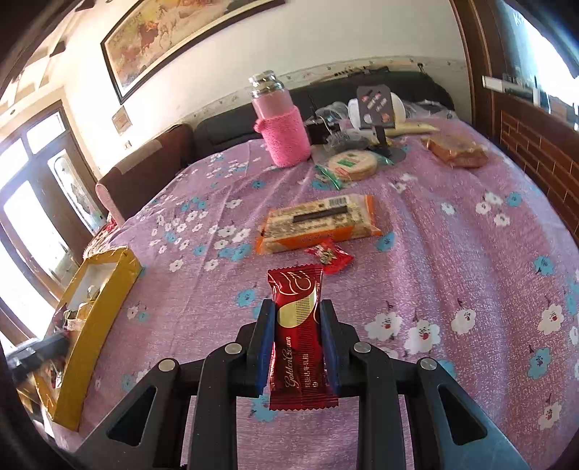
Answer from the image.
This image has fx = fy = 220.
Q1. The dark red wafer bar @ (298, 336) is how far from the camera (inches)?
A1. around 4 in

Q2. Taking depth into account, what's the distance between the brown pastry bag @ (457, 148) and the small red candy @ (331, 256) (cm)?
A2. around 26 cm

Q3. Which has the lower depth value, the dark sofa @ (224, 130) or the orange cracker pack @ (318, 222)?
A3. the orange cracker pack

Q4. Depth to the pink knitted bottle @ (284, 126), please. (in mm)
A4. around 342 mm

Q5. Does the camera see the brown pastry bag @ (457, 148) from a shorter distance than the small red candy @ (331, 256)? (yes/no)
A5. no

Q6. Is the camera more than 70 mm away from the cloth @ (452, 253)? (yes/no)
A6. yes

